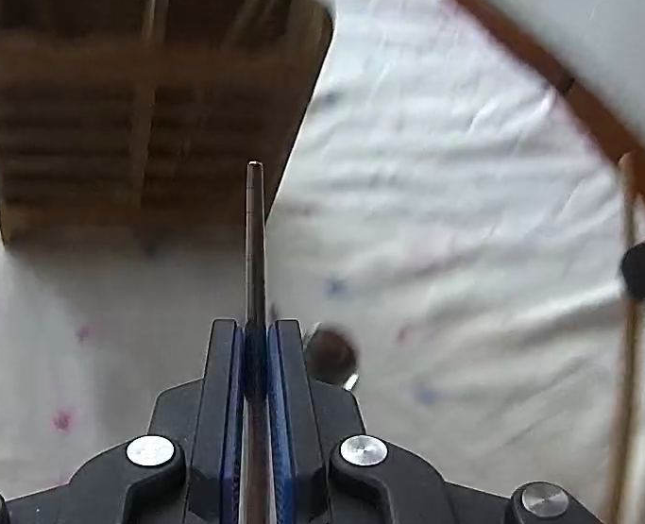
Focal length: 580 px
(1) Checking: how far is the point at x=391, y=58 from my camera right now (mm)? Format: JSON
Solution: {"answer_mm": 506}
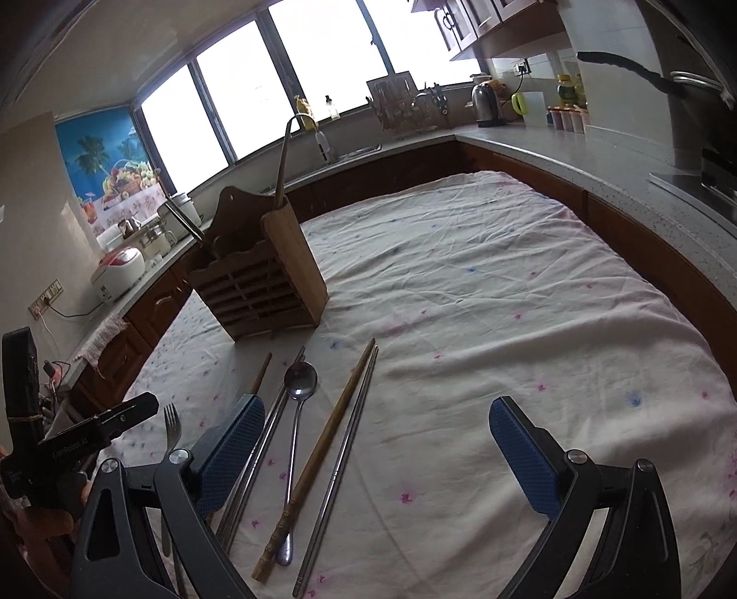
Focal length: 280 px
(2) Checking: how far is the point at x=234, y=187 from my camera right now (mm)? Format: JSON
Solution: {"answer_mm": 290}
